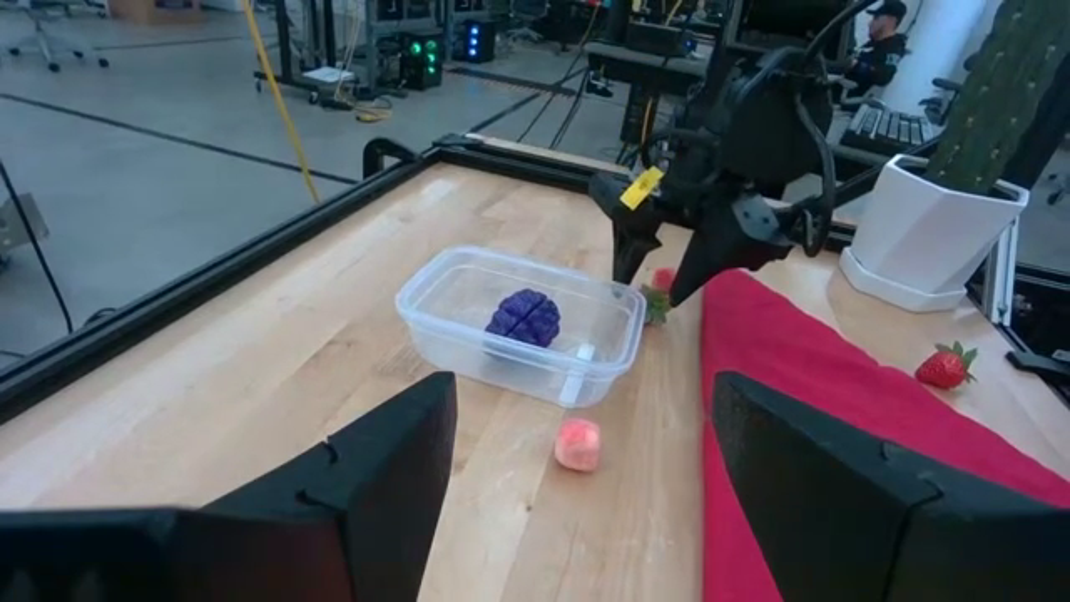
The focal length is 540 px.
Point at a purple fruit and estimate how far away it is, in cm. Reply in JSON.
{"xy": [525, 320], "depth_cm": 39.8}
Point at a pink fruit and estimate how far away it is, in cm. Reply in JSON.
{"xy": [577, 445], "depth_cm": 32.5}
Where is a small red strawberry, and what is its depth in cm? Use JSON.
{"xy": [942, 373], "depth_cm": 46.8}
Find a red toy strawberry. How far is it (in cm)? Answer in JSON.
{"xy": [659, 315], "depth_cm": 50.0}
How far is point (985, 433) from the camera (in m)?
0.42
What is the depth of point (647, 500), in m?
0.32
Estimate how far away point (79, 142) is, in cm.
294.1
